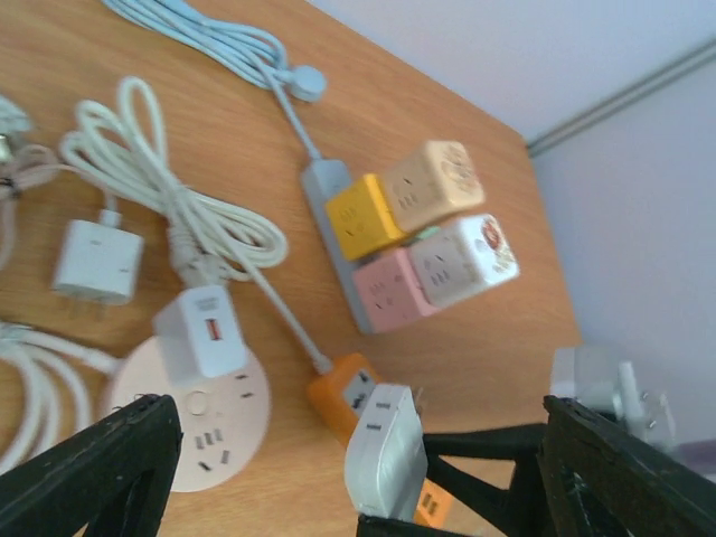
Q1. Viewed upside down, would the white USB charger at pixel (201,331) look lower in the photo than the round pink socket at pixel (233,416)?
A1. Yes.

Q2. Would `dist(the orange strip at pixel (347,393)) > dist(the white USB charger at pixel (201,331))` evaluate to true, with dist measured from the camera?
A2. Yes.

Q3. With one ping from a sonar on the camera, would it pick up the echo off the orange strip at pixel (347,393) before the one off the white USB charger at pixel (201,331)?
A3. No.

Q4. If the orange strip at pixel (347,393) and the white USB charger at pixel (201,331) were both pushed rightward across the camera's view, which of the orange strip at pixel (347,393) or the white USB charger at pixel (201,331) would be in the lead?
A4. The orange strip.

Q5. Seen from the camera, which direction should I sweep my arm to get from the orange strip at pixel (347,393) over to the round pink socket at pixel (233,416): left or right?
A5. Left.

